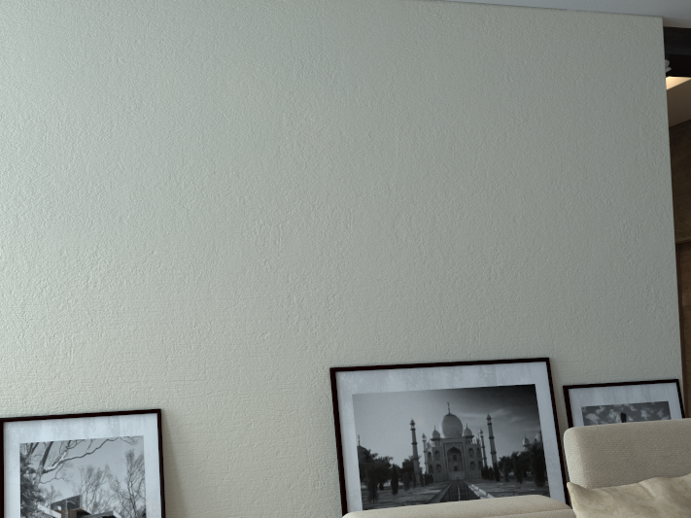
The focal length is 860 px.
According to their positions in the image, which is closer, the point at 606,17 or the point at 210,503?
the point at 210,503

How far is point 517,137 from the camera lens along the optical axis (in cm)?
458

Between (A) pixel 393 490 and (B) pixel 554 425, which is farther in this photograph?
(B) pixel 554 425

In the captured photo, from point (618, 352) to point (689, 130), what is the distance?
3461 mm

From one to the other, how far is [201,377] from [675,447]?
2.08 m

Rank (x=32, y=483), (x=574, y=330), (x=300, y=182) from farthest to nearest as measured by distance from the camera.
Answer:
(x=574, y=330), (x=300, y=182), (x=32, y=483)

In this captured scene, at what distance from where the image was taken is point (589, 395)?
4.53m

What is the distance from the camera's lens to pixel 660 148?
4.83 m

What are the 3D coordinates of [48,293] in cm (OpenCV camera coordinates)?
(-133, 16, 383)

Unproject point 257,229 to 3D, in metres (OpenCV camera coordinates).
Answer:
(-0.42, -0.14, 4.13)

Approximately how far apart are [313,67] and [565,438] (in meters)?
2.26

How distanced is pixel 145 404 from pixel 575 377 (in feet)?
7.30

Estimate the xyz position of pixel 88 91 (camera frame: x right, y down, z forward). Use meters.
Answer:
(-1.18, -0.77, 3.97)

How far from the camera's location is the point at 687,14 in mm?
4898

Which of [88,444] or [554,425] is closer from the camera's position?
[88,444]

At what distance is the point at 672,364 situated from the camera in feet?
15.5

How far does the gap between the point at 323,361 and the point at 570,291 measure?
1.41 meters

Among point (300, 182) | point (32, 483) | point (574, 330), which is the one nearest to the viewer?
point (32, 483)

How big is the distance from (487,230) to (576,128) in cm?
78

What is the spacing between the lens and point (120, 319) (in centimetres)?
391

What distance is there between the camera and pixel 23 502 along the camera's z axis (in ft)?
11.9

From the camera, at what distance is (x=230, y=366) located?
13.2ft

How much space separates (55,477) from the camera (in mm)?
3700
